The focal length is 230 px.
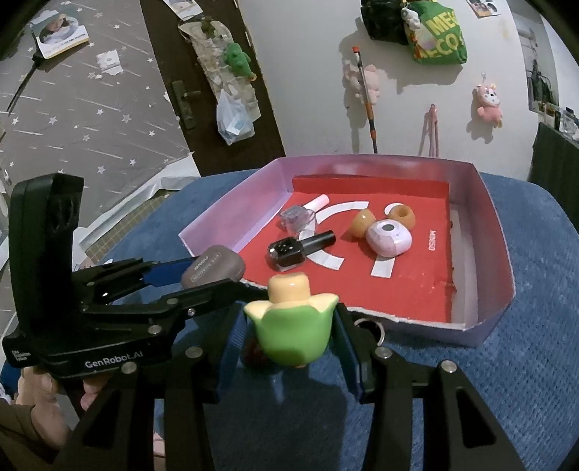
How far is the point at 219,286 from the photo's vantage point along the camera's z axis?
0.140 m

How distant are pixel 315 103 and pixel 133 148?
1142 millimetres

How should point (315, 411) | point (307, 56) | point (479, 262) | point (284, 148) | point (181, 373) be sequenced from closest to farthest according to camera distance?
point (181, 373) → point (315, 411) → point (479, 262) → point (307, 56) → point (284, 148)

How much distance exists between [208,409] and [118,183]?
80.4 centimetres

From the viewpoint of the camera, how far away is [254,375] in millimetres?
165

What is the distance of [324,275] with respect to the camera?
236mm

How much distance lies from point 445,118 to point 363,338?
146.9 cm

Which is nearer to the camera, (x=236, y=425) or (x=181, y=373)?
(x=181, y=373)

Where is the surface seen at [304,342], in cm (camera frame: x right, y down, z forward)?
(0.7, 4.9, 9.7)

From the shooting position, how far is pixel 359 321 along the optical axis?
5.96 inches

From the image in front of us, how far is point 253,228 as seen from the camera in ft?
1.141

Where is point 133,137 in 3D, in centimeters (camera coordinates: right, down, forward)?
(-57.5, -37.5, 65.1)

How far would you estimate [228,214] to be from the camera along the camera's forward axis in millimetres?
311

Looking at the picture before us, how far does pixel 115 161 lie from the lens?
2.009 feet

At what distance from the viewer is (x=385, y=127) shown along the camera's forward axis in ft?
4.033

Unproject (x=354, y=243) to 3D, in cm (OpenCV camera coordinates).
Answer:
(7.7, 0.9, 26.5)

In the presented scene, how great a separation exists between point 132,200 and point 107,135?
270 millimetres

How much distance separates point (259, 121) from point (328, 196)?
124.4cm

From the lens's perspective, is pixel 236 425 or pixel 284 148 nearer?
pixel 236 425

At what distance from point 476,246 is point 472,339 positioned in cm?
12.0

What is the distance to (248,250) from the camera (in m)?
0.305

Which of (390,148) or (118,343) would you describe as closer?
(118,343)

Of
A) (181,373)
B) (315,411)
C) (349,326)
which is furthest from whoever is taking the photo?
(315,411)
